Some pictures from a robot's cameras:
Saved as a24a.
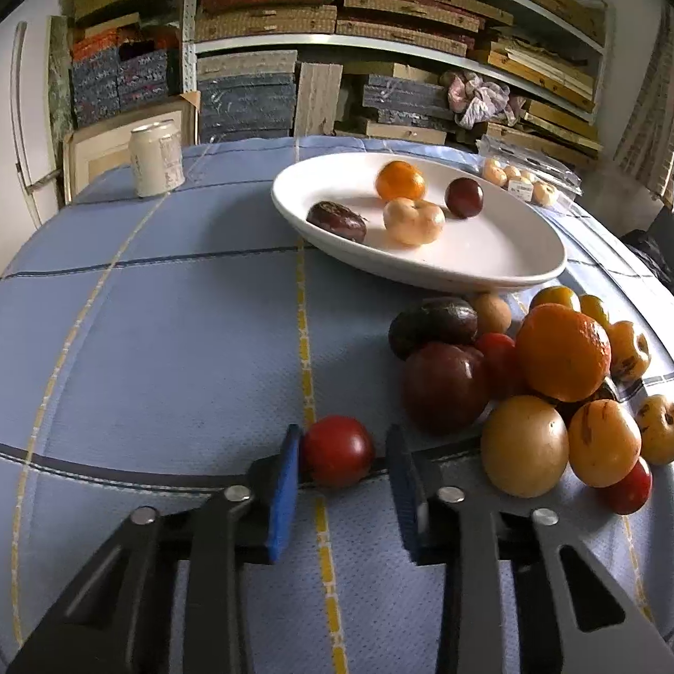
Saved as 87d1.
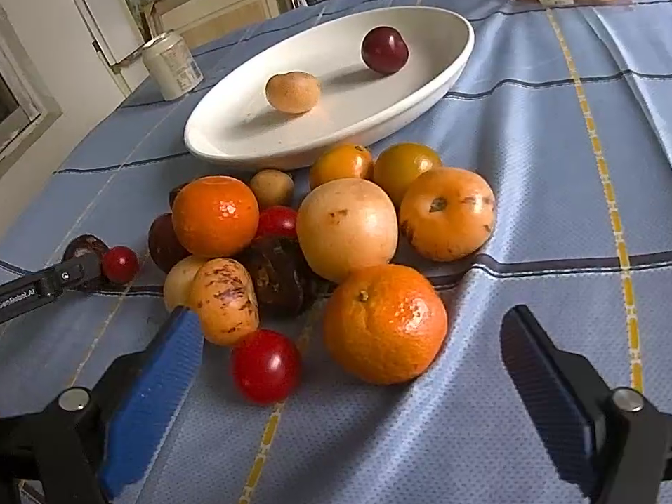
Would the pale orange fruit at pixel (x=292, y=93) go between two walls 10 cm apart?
Yes.

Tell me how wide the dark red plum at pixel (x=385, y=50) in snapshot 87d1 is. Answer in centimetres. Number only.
3.7

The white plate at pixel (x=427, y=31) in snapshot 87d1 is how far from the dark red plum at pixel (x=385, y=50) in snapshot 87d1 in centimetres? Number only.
6.0

